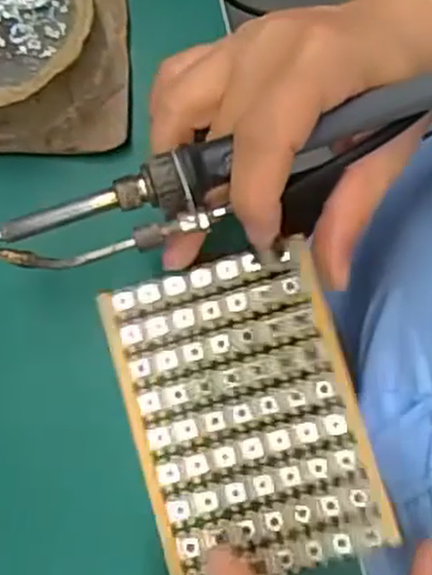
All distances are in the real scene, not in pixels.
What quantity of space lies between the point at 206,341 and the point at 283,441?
0.049m

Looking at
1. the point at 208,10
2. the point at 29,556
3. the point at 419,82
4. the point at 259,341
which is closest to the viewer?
the point at 419,82

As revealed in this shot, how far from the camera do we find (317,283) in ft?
1.003

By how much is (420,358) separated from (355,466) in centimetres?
6.4

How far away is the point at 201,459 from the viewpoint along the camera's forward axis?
0.988 ft

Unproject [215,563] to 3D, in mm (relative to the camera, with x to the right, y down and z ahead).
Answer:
(0, 88, 252)

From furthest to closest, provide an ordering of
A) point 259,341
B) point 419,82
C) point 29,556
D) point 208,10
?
point 29,556 → point 208,10 → point 259,341 → point 419,82

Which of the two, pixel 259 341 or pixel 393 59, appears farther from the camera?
pixel 259 341

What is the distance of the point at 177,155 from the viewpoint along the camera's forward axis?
0.271m

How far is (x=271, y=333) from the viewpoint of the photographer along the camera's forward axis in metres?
0.307

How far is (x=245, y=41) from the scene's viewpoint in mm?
288

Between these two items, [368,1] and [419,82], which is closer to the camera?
[419,82]

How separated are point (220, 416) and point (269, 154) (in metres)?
0.108

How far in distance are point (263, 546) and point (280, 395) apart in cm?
5.7

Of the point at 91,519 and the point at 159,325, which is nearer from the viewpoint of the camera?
the point at 159,325

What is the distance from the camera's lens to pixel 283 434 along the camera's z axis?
0.987ft

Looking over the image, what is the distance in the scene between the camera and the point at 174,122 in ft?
0.943

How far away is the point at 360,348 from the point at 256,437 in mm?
85

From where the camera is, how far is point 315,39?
265 millimetres

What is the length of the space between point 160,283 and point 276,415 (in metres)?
0.070

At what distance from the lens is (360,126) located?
274 mm

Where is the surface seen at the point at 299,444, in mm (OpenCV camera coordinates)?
(32, 61, 300)

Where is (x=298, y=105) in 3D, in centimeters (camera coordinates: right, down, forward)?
(2.9, -6.2, 25.9)
